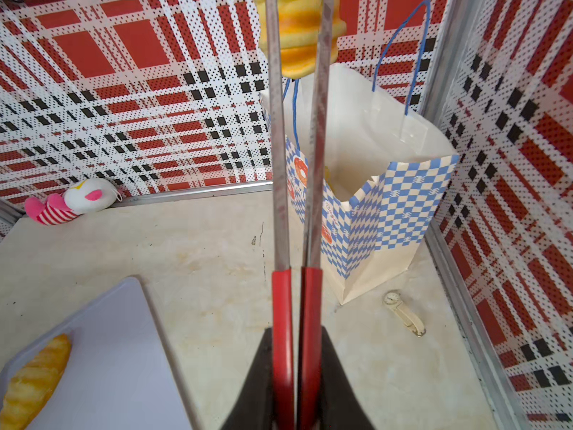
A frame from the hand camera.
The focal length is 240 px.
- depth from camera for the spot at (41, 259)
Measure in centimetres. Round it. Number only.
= 64
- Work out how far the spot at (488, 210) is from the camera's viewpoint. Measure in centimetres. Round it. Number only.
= 39
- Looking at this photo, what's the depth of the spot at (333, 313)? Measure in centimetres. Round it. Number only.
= 45
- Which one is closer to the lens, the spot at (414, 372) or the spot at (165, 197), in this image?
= spot at (414, 372)
